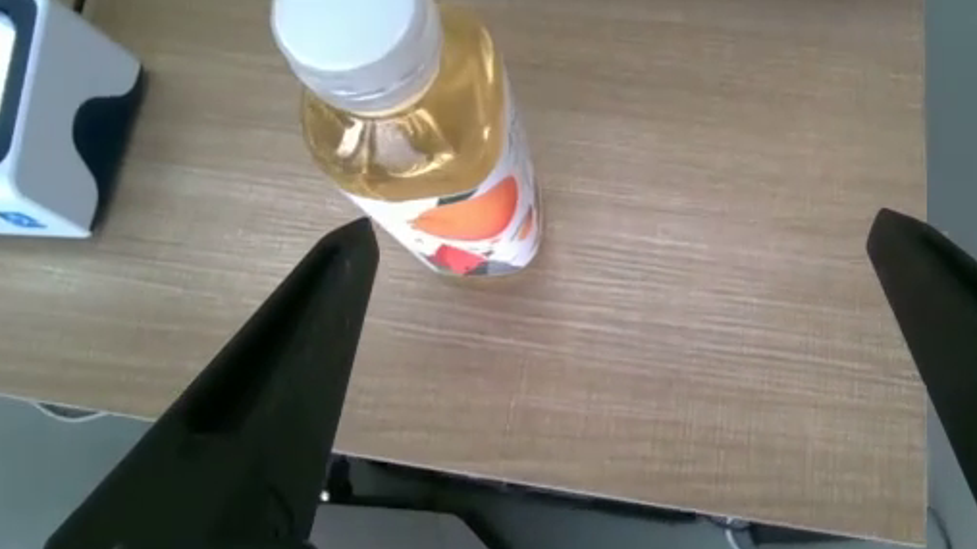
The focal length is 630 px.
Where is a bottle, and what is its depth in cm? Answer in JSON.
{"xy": [411, 126], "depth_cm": 18.1}
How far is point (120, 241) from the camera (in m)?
0.345
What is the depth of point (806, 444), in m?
0.295
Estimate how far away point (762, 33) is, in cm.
35.9
